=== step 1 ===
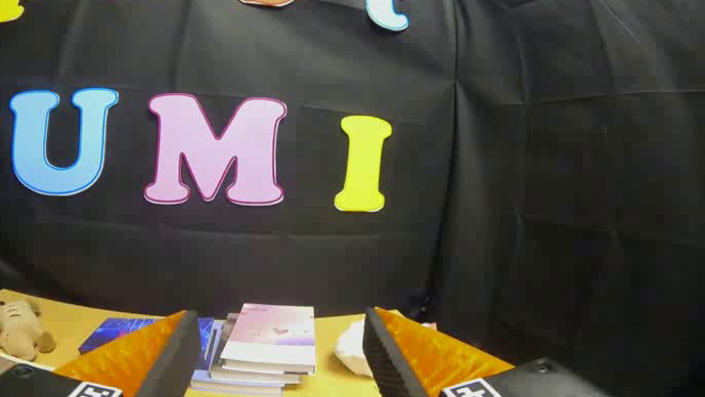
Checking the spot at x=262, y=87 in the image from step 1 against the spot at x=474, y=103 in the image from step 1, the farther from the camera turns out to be the spot at x=474, y=103 in the image from step 1.
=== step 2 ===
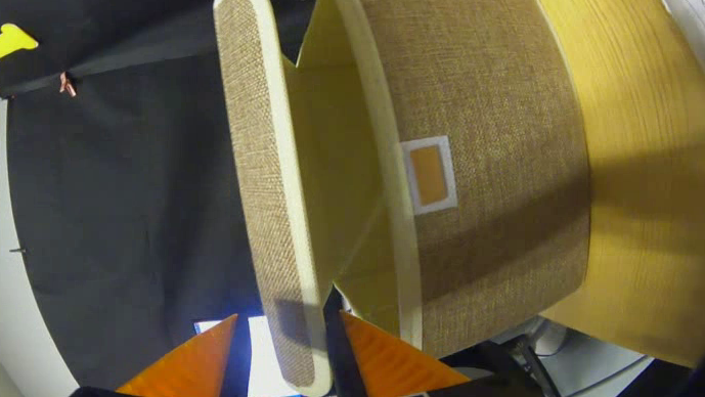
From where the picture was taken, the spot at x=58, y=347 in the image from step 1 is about 16.9 inches away.
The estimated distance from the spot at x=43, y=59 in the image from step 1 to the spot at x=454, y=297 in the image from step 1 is 61.8 inches.
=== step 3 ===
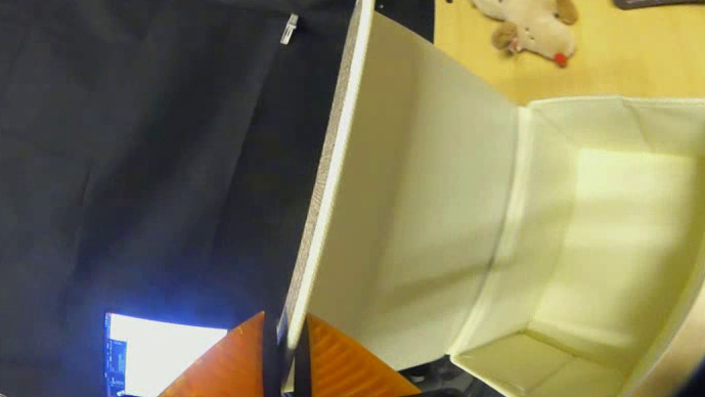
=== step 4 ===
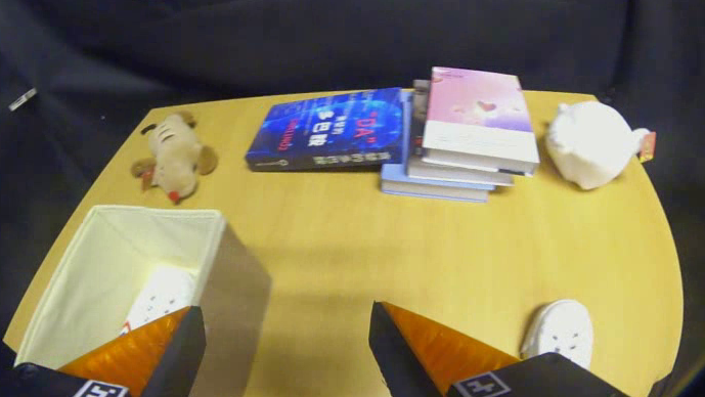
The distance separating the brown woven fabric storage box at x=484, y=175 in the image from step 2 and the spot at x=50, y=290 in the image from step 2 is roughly 58.7 inches.
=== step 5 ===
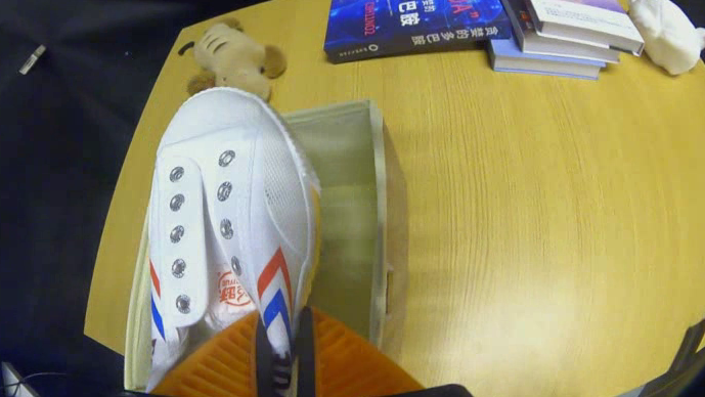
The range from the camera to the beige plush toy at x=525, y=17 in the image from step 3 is 14.9 inches.
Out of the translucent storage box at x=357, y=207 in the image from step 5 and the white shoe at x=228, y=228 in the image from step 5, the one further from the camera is the translucent storage box.
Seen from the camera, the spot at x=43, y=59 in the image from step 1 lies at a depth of 22.3 inches.
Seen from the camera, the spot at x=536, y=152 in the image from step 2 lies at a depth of 7.2 inches.
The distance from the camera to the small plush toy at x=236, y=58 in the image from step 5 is 18.1 inches.
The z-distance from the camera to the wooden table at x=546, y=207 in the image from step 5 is 12.6 inches.
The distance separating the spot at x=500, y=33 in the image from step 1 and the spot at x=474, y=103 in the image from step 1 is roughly 13.3 inches.
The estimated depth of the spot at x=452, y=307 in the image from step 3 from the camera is 9.8 inches.
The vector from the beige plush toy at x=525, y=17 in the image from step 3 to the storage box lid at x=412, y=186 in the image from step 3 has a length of 16.2 inches.
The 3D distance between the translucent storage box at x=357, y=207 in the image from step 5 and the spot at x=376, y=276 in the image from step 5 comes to 7.6 inches.
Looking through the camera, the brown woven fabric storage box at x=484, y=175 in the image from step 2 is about 6.7 inches away.
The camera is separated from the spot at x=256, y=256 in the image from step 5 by 4.9 inches.
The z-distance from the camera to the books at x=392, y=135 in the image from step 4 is 19.5 inches.
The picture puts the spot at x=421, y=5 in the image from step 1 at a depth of 42.5 inches.
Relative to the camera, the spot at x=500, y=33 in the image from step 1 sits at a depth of 40.1 inches.
